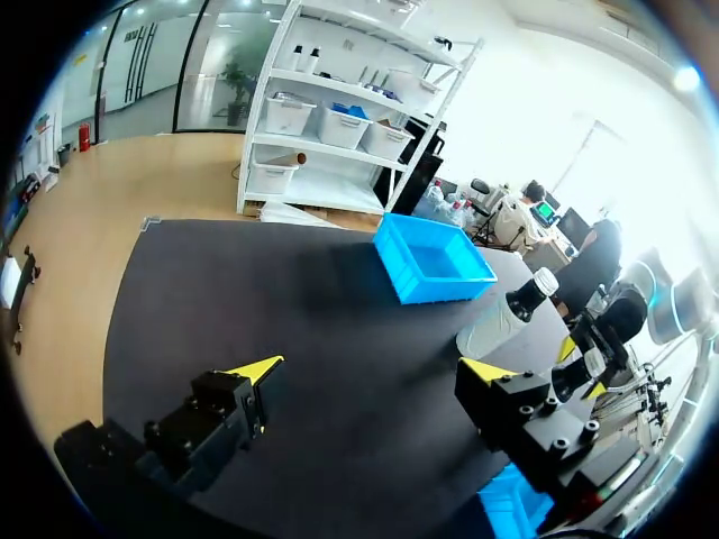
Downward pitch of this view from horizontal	42°
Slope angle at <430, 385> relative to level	0°
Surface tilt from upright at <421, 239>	9°
